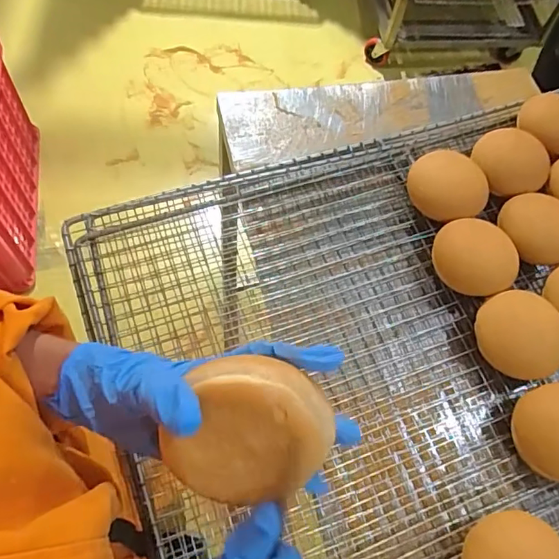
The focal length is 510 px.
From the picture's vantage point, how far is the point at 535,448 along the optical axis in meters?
0.513

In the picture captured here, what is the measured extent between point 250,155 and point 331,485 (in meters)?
0.427

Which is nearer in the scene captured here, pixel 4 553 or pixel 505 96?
pixel 4 553

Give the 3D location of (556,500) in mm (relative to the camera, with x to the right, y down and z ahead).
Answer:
(287, 229, 525)

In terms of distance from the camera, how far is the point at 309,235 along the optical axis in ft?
2.102

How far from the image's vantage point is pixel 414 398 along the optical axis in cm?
56.0

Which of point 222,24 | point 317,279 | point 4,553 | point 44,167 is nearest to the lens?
point 4,553

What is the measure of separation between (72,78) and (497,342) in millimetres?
1791

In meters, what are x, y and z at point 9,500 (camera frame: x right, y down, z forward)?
(-0.139, 0.114, 0.262)

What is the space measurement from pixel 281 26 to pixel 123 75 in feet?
2.089

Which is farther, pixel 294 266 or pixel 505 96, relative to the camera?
pixel 505 96

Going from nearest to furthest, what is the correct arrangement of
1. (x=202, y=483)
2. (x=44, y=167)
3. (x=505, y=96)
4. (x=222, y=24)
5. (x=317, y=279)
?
1. (x=202, y=483)
2. (x=317, y=279)
3. (x=505, y=96)
4. (x=44, y=167)
5. (x=222, y=24)

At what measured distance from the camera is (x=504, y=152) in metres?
0.660

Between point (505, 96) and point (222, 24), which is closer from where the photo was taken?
point (505, 96)

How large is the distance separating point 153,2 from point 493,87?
5.978 feet

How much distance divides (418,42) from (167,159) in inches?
40.48

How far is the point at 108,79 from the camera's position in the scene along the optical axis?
5.968ft

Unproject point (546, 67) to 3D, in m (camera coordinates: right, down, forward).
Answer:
(0.553, -0.440, 1.051)

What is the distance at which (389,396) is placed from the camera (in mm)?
559

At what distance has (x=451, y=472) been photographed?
0.527m

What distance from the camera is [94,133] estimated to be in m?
1.773

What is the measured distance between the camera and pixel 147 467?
504 millimetres

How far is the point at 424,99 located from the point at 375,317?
1.221 feet
